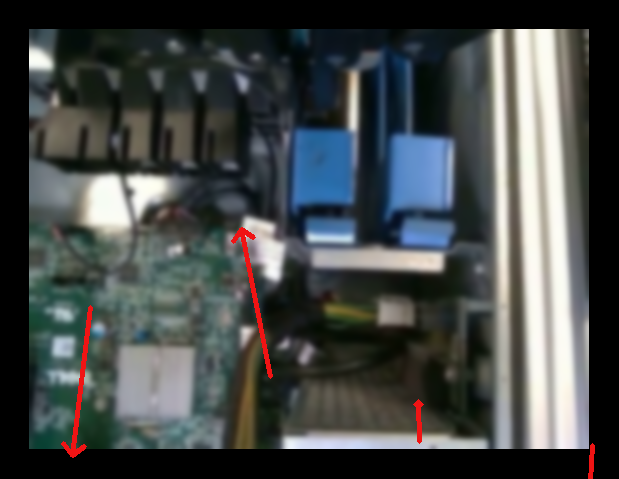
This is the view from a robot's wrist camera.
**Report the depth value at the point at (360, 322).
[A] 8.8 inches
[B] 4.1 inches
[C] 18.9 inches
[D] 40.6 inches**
[A]

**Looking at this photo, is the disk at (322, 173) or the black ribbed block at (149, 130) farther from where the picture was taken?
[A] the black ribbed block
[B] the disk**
[A]

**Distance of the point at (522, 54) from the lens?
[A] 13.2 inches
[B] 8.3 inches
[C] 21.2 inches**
[A]

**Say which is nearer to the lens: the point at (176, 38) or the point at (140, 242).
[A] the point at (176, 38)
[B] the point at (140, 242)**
[A]

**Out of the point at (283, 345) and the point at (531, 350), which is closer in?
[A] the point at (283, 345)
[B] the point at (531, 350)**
[A]

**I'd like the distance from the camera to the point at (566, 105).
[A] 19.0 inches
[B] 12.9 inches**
[B]

